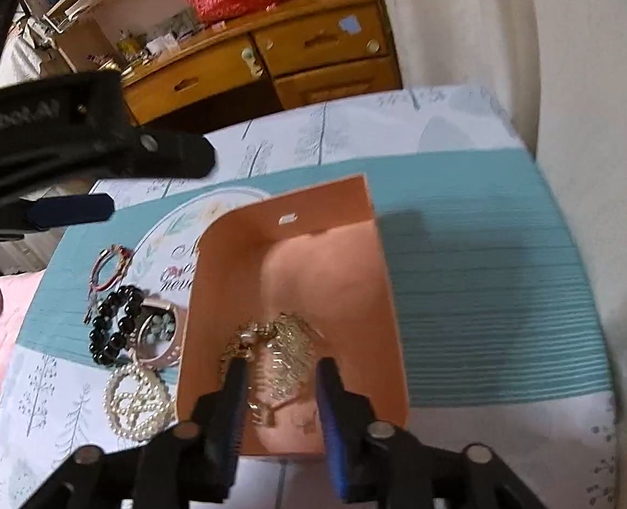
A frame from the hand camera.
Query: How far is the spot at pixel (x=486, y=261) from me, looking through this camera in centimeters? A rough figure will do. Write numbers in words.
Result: Twenty-one centimetres
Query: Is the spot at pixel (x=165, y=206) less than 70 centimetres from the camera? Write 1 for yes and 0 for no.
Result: 1
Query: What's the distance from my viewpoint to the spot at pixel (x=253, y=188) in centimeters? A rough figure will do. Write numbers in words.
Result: Thirty-four centimetres
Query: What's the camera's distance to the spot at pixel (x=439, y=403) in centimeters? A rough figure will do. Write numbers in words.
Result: Seventeen centimetres
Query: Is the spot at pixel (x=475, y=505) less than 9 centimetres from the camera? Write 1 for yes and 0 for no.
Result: 1
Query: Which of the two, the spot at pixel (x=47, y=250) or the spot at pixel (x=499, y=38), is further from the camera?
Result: The spot at pixel (x=47, y=250)
